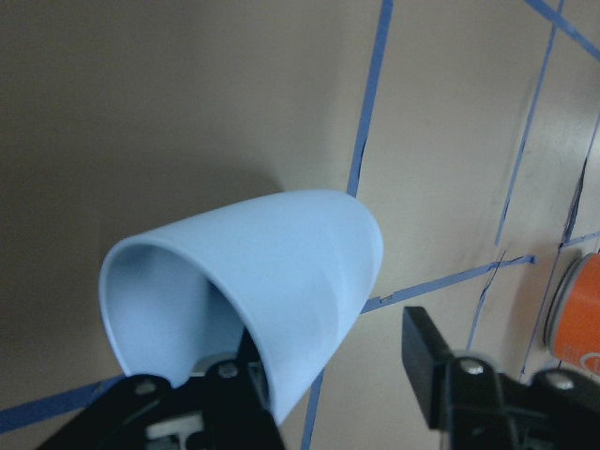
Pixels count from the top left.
Query: The cup @ x=282, y=272 or the point at x=220, y=306: which one is nearer the camera? It may not be in the frame, in which case answer 'can't see it'.
Result: cup @ x=282, y=272
Query: Which is at a greater distance from the camera, the point at x=568, y=275 or the point at x=151, y=319?
Result: point at x=568, y=275
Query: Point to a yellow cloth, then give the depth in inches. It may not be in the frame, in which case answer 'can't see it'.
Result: can't see it
